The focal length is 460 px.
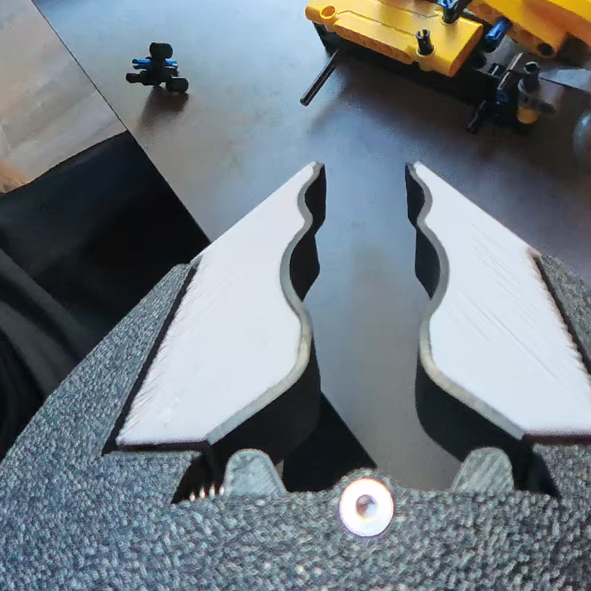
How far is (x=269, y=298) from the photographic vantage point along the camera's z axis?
8.9 centimetres

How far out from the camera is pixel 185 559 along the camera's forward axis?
0.06 metres

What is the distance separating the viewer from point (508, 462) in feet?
0.20

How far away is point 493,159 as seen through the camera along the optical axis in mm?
161

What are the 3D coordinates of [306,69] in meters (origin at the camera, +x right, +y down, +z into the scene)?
(0.006, -0.111, 0.207)

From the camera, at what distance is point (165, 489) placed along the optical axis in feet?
0.21

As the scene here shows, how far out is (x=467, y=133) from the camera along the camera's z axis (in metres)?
0.17

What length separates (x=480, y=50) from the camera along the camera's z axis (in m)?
0.15

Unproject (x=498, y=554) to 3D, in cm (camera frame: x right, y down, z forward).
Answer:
(2.2, 2.6, 5.1)

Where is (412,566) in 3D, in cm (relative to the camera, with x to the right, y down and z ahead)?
(1.3, 2.7, 5.1)

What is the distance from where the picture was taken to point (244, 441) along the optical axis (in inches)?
2.79

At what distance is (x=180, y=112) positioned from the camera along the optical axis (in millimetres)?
224
